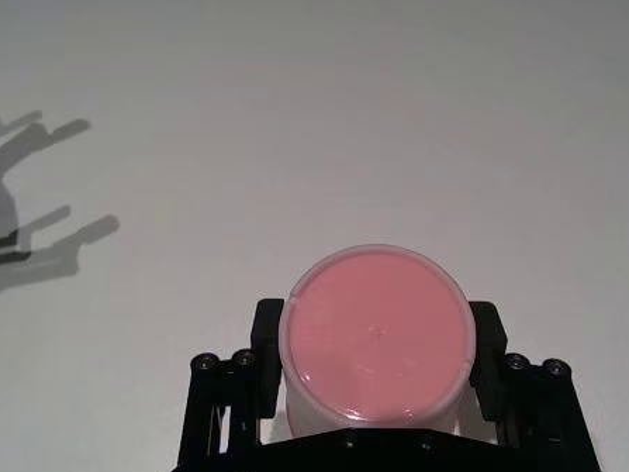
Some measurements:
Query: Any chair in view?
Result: Nope.
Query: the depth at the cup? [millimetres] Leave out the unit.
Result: 152
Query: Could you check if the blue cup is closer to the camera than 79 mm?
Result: No blue cup in this image.
